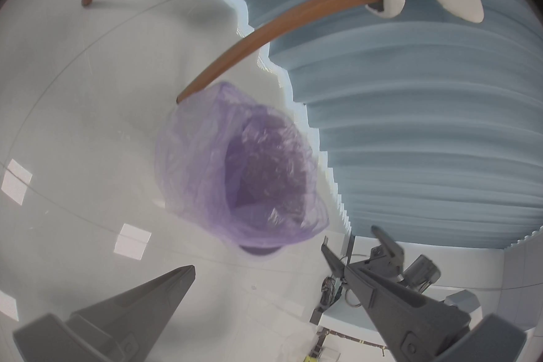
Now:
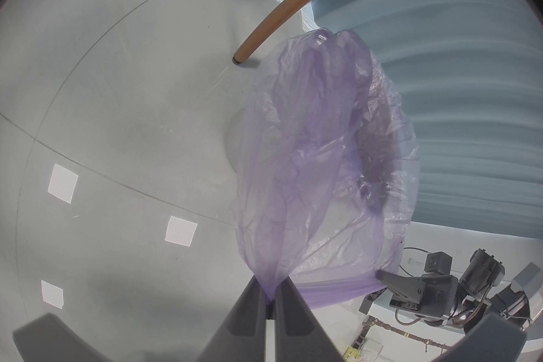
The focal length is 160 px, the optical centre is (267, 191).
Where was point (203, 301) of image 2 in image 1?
hidden
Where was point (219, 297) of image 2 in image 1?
hidden
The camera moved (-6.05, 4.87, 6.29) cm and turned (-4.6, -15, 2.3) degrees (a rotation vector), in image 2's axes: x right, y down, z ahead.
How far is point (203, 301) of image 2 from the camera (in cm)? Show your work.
In image 1: hidden, so can't triangulate
Estimated depth ~ 28.9 cm
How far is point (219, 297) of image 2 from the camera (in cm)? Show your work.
In image 1: hidden, so can't triangulate
Estimated depth ~ 31.1 cm
